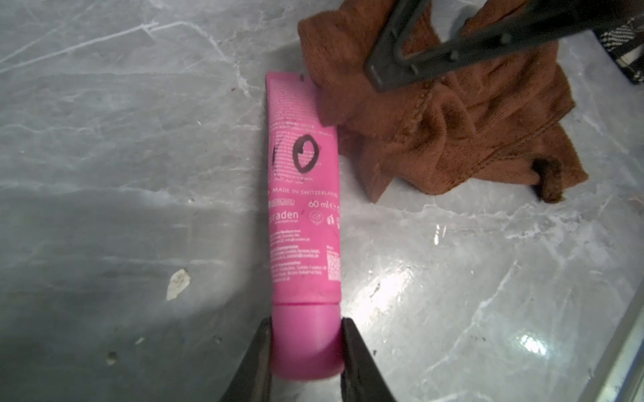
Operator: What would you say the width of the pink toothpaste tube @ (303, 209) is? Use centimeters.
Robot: 3 centimeters.
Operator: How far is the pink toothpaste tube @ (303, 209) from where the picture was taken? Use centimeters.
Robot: 10 centimeters.
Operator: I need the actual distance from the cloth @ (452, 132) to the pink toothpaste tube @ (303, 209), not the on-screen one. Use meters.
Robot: 0.11 meters.
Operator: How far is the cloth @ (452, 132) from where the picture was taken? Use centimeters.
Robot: 15 centimeters.
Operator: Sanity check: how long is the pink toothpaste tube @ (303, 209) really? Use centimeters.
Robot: 13 centimeters.
